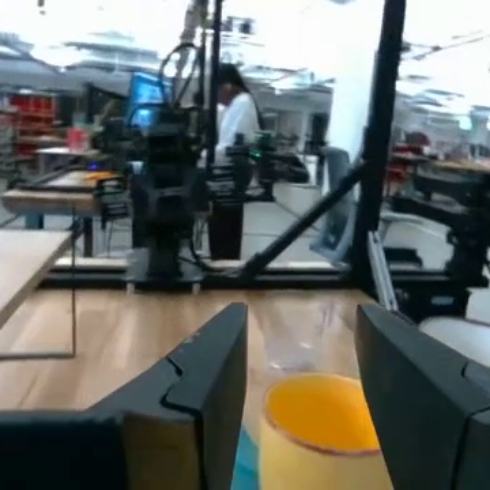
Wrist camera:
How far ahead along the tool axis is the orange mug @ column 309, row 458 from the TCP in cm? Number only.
9.2

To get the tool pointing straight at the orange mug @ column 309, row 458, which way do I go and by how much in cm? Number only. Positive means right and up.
1.2, -13.6

